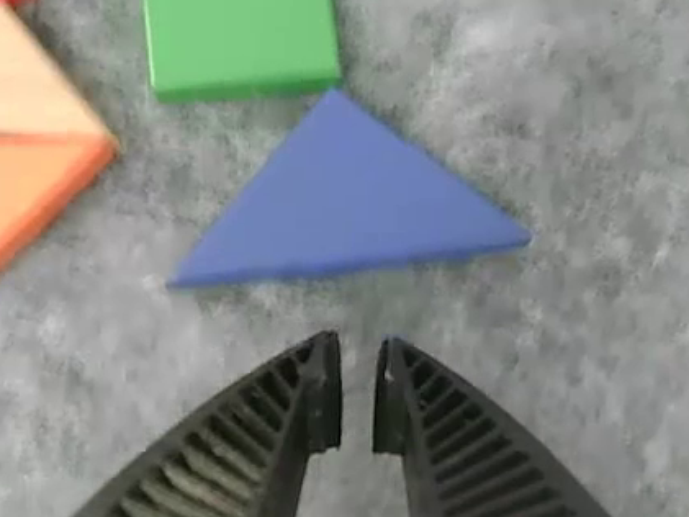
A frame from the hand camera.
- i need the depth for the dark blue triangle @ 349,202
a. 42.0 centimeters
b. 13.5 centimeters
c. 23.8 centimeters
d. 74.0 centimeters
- b.
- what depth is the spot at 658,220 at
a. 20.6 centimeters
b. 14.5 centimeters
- b.
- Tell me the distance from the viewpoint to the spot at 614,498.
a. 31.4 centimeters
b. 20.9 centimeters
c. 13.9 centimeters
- c.
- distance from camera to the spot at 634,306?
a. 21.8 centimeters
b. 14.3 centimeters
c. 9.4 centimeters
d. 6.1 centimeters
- b.
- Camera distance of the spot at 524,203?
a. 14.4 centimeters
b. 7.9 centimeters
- a.
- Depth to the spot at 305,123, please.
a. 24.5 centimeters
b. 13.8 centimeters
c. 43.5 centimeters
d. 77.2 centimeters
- b.
